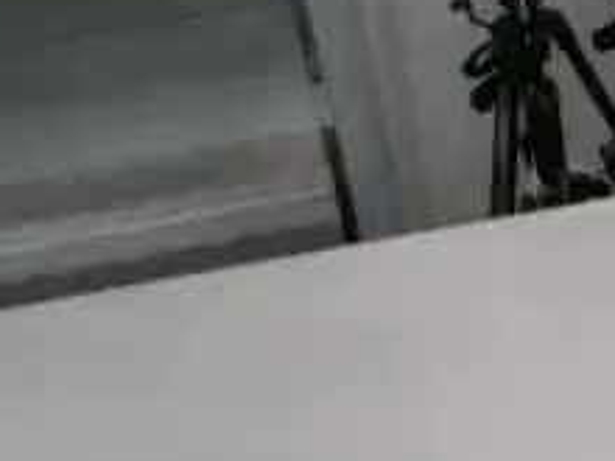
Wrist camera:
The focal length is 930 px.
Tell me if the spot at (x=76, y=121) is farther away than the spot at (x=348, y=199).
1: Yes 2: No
1
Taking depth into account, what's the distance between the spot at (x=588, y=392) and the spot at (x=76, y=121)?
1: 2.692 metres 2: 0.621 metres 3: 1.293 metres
3
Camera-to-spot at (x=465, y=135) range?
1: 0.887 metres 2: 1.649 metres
2
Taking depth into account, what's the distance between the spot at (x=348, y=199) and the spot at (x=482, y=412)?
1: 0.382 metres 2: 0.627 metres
2
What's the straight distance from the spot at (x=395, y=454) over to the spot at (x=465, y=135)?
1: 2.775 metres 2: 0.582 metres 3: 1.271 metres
3
